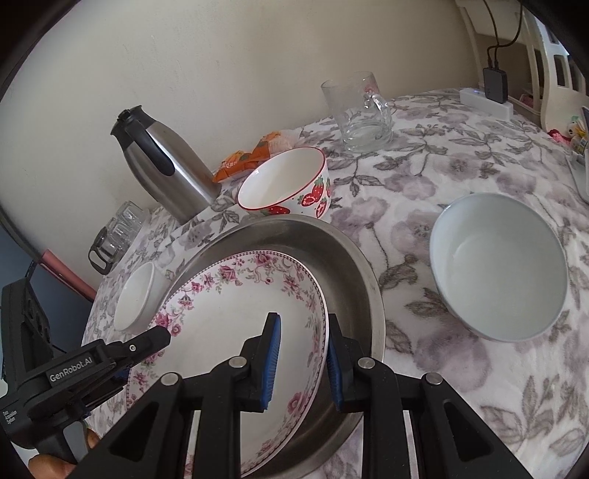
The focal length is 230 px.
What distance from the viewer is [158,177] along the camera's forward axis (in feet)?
1.125

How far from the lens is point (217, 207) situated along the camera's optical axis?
1.258 ft

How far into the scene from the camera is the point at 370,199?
0.808ft

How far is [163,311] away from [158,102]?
55.6 cm

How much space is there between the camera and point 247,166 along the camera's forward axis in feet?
1.314

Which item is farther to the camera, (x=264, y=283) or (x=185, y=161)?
(x=185, y=161)

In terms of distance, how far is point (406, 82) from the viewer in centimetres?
37.5

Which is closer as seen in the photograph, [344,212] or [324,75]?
[344,212]

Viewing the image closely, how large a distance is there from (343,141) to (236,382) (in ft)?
1.178

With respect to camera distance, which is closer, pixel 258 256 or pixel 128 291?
pixel 258 256

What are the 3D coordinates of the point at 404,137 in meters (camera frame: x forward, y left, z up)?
(0.286, -0.164, 0.190)

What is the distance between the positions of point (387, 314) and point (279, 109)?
1.689 feet

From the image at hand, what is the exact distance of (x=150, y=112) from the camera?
0.412 m

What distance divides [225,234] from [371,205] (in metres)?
0.164

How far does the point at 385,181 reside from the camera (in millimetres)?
252

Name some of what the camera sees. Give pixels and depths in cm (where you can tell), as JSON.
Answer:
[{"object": "strawberry bowl", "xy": [287, 184], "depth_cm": 30.1}, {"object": "steel pan", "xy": [353, 265], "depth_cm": 14.2}, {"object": "round bowl", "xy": [501, 265]}, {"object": "table", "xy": [460, 369], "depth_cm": 11.7}]

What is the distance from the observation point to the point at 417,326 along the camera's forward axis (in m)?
0.151

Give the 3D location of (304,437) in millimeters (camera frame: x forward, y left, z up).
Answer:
(98, -3, -99)
